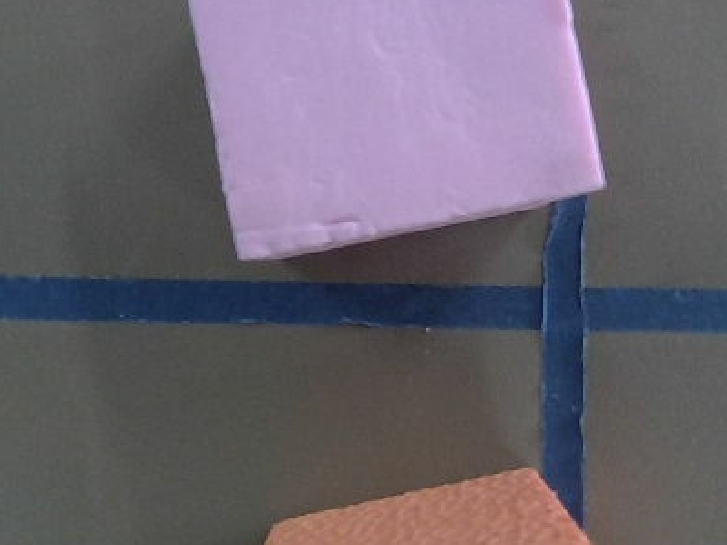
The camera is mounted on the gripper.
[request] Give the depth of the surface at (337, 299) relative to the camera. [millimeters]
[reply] 193 millimeters
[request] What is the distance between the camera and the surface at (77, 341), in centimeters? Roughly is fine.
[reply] 19 centimeters
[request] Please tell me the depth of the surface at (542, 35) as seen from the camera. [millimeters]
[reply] 133 millimeters
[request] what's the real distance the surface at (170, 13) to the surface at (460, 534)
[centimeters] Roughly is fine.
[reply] 13 centimeters
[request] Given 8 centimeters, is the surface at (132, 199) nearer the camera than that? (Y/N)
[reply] N
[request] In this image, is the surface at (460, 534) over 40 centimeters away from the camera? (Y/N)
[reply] N
